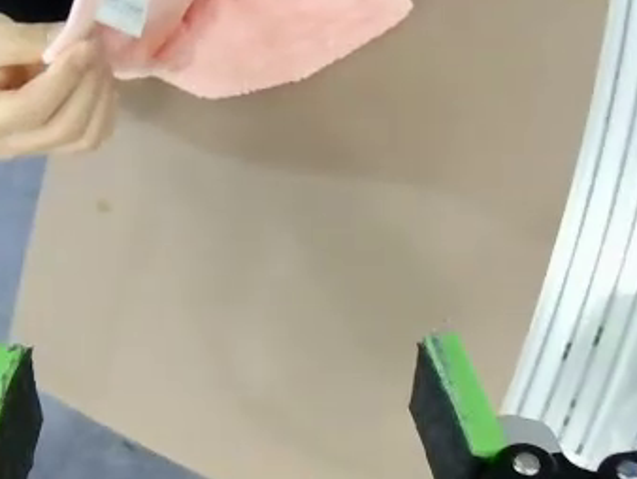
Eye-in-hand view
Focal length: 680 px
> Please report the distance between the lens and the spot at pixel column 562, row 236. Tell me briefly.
The camera is 29.8 inches from the spot at pixel column 562, row 236.
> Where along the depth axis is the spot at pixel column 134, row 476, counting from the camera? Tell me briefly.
Its depth is about 72.4 inches.
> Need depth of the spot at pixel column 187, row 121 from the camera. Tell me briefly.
Close to 29.3 inches.
